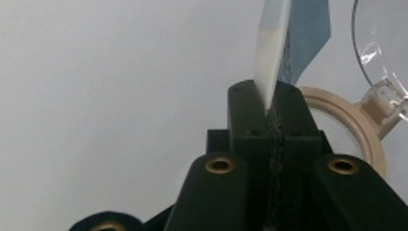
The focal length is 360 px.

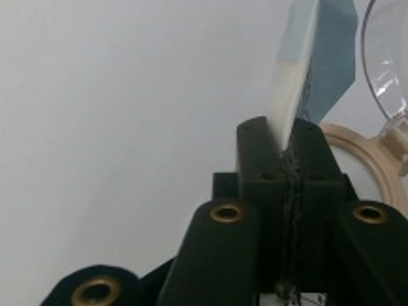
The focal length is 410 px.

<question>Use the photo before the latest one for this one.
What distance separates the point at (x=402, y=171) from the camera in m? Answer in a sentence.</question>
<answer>The z-distance from the camera to the point at (x=402, y=171) is 0.257 meters.</answer>
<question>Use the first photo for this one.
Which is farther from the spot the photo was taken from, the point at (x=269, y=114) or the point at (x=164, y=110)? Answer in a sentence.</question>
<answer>Comparing the point at (x=269, y=114) with the point at (x=164, y=110), the object at greater depth is the point at (x=164, y=110).</answer>
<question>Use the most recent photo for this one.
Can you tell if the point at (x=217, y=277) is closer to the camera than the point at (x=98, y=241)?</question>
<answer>Yes</answer>
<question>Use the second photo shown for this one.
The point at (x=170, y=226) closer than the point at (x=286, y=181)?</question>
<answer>No</answer>
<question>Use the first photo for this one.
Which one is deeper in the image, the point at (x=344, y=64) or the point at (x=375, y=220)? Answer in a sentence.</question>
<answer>As for the point at (x=375, y=220) and the point at (x=344, y=64), the farther away is the point at (x=344, y=64).</answer>
